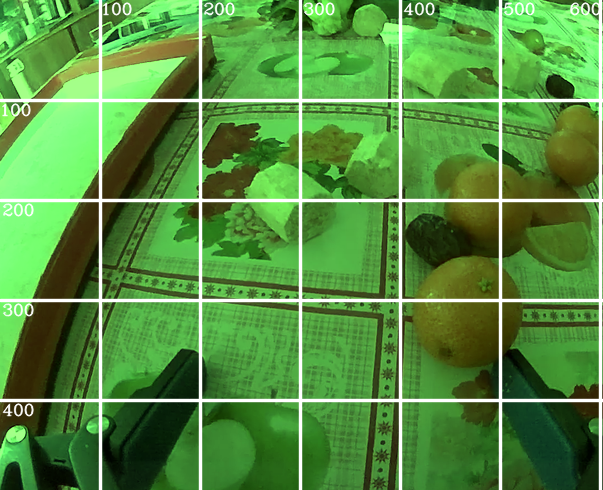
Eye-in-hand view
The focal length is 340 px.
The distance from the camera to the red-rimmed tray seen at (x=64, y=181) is 190 mm.
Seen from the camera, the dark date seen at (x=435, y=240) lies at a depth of 120 mm.
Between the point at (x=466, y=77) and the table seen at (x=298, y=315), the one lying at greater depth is the point at (x=466, y=77).
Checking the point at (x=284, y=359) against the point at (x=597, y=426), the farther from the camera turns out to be the point at (x=284, y=359).
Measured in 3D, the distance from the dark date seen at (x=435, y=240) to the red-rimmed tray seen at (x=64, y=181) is 227 mm.
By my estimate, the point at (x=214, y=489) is 90 mm from the camera.
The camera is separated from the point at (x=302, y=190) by 127 mm.
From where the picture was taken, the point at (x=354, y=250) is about 137 mm away.
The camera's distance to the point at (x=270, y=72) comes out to 232 mm.
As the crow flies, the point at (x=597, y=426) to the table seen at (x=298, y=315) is 104 mm.
